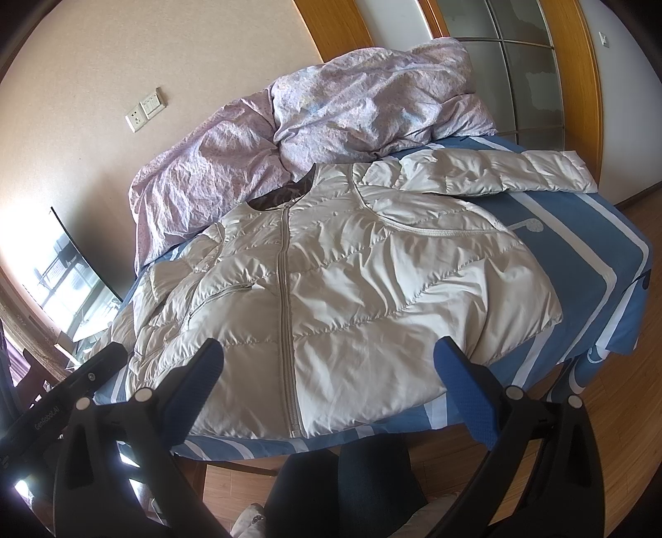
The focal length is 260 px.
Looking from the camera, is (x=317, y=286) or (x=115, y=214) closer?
(x=317, y=286)

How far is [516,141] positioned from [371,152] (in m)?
1.034

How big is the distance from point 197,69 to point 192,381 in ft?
2.851

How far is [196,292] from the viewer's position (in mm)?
350

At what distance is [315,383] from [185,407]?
141mm

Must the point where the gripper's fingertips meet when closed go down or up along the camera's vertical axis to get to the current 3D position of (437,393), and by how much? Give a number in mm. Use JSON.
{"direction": "down", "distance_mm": 53}

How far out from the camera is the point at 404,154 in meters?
0.568

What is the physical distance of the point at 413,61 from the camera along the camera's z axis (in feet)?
1.552

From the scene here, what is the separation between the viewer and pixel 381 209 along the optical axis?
1.160ft

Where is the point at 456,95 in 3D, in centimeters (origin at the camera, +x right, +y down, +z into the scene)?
(34.2, -47.0, 50.2)

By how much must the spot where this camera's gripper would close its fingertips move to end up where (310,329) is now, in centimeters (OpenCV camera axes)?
(-2.1, 2.3, 11.9)

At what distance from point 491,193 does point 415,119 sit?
1.105 feet

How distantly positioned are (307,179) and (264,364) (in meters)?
0.461

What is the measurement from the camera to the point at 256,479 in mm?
688

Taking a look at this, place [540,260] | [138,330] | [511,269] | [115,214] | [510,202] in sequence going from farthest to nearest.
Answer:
[115,214]
[138,330]
[510,202]
[540,260]
[511,269]

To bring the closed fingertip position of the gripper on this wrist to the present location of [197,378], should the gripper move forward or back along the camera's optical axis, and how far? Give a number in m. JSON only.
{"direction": "back", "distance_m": 0.044}

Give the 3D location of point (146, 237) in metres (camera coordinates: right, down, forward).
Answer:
(-0.600, -0.106, 0.669)

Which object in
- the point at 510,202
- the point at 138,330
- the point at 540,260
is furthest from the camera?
the point at 138,330

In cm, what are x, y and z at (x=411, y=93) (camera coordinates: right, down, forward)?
(20.5, -44.5, 50.4)

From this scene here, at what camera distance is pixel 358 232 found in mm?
327

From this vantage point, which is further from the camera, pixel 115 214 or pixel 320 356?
pixel 115 214

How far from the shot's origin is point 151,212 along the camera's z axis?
0.636 metres

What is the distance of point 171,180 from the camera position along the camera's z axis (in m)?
0.610

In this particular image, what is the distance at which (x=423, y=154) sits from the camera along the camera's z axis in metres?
0.418

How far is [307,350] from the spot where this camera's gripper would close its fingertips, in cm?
10.8

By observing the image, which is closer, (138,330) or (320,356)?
(320,356)

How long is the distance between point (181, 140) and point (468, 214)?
29.50 inches
